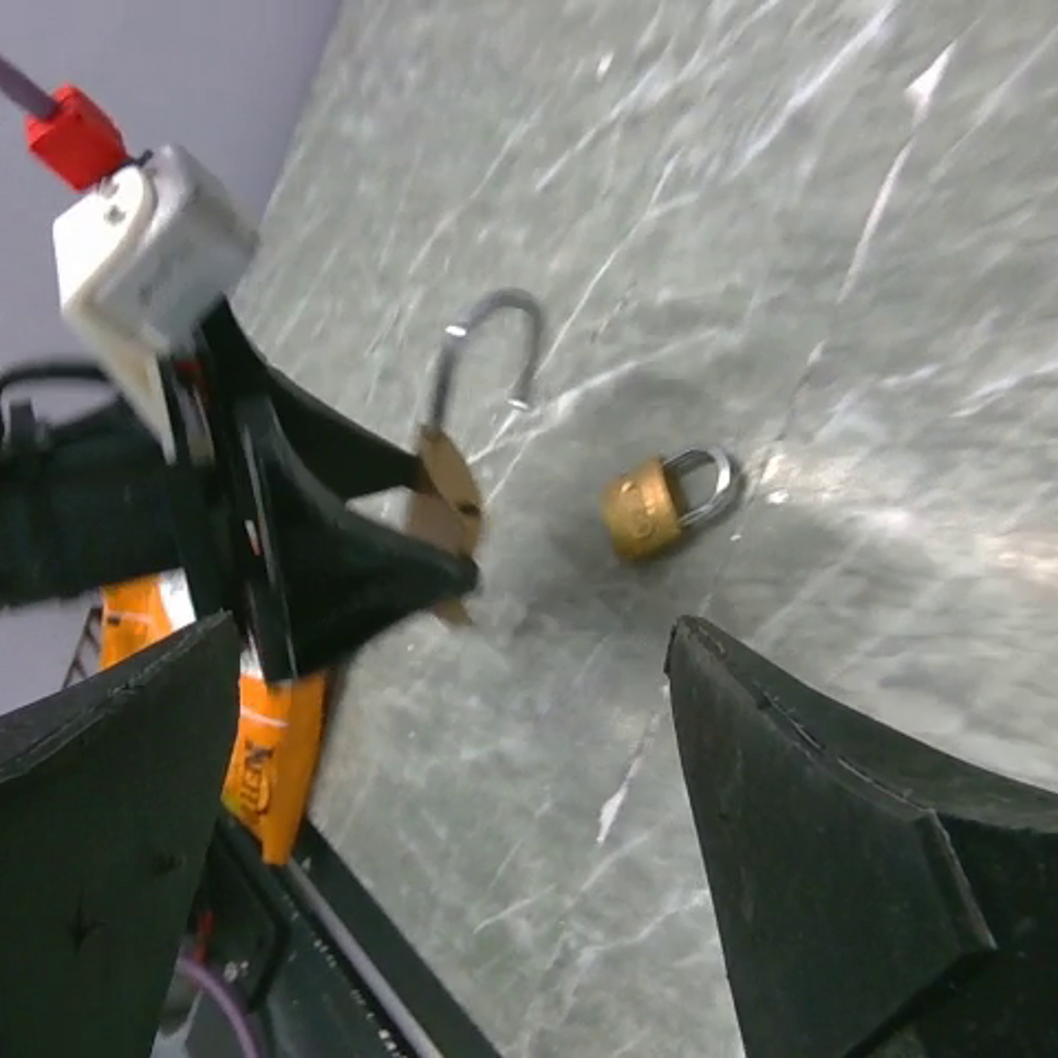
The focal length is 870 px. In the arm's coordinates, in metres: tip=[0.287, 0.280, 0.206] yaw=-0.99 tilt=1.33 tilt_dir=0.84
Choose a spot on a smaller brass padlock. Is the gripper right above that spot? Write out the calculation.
Smaller brass padlock: pixel (642, 516)
Going straight down, the gripper lands at: (906, 724)
Offset right in the image ~ -0.083 m
Offset up in the image ~ 0.088 m
Image right, in the arm's axes = (cos(yaw), sin(yaw)) = (cos(-0.99), sin(-0.99)) = (0.549, -0.836)
Image up, in the arm's axes = (-sin(yaw), cos(yaw)) = (0.836, 0.549)
Move = offset right * image right + offset up * image up = -0.083 * (0.549, -0.836) + 0.088 * (0.836, 0.549) = (0.028, 0.118) m
New position = tip + move = (0.287, 0.280) + (0.028, 0.118) = (0.315, 0.398) m
Distance to move = sqrt(0.028**2 + 0.118**2) = 0.121 m
Lined up (within 0.02 m)? 0.121 >= 0.02, so no
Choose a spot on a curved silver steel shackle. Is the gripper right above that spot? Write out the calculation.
Curved silver steel shackle: pixel (501, 298)
Going straight down, the gripper lands at: (906, 724)
Offset right in the image ~ -0.168 m
Offset up in the image ~ 0.233 m
Image right, in the arm's axes = (cos(yaw), sin(yaw)) = (cos(-0.99), sin(-0.99)) = (0.549, -0.836)
Image up, in the arm's axes = (-sin(yaw), cos(yaw)) = (0.836, 0.549)
Move = offset right * image right + offset up * image up = -0.168 * (0.549, -0.836) + 0.233 * (0.836, 0.549) = (0.103, 0.268) m
New position = tip + move = (0.287, 0.280) + (0.103, 0.268) = (0.390, 0.548) m
Distance to move = sqrt(0.103**2 + 0.268**2) = 0.287 m
Lined up (within 0.02 m)? 0.287 >= 0.02, so no
